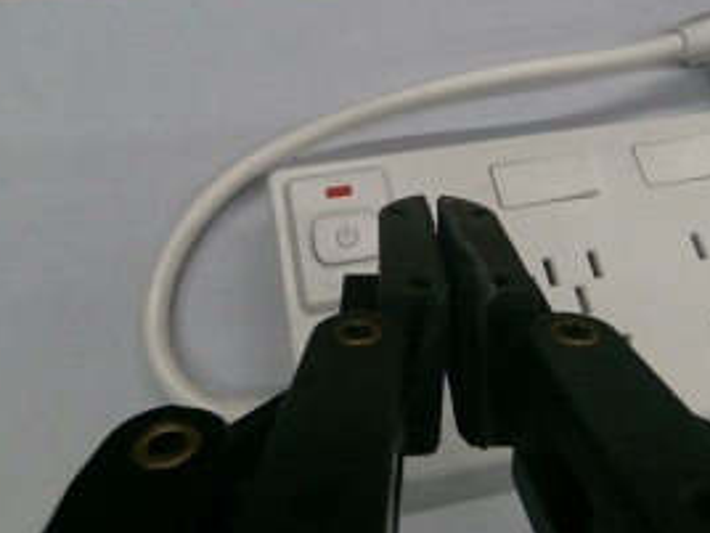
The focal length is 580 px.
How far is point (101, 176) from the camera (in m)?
0.182
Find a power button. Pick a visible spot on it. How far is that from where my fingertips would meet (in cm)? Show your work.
Where the fingertips would meet: pixel (443, 251), depth ~ 11.2 cm
Power button: pixel (343, 229), depth ~ 15.1 cm
Forward = object depth - fingertip depth = 15.1 - 11.2 = 3.9 cm
Right of the fingertips ~ -2.3 cm
Down from the fingertips ~ -0.5 cm
Distance = sqrt(forward**2 + right**2 + down**2) = sqrt(3.9**2 + (-2.3)**2 + (-0.5)**2) = 4.6 cm
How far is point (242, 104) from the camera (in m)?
0.196
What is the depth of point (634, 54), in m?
0.181
